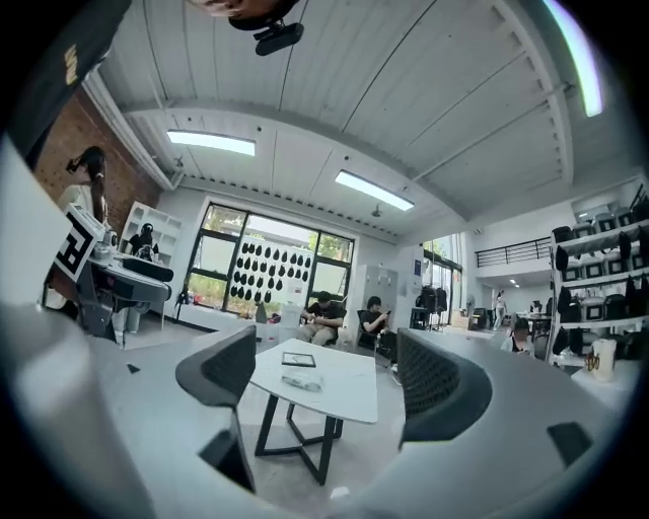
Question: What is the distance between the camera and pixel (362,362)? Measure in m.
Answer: 0.93 m.

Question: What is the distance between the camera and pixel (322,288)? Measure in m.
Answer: 3.51 m.

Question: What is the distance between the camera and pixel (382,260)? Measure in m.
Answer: 3.75 m.

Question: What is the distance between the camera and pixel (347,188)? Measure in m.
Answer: 2.41 m.

